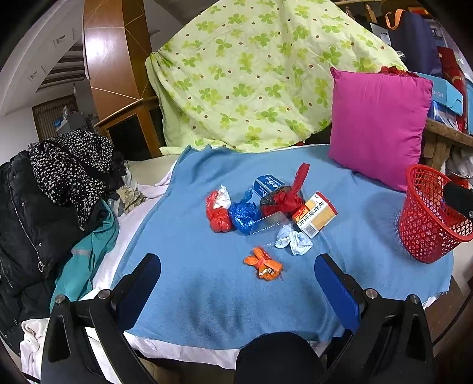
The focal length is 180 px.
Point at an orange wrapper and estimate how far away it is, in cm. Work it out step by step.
Location: (263, 263)
Opposite edges: (257, 273), (270, 256)
Size in the image = √((270 − 257)² + (273 − 256)²) = 21 px
True size ≈ 4.0 cm
Depth = focal length × true size / size in the image = 180 × 4.0 / 21 = 34.3 cm
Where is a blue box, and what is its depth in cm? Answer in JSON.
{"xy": [266, 183], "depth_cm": 51.7}
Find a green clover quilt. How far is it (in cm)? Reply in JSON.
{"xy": [251, 74], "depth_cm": 90.2}
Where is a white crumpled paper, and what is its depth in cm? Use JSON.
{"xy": [293, 241], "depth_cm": 34.2}
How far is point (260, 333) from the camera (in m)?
0.257
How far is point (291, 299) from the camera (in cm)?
28.0
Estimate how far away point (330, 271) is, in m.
0.087
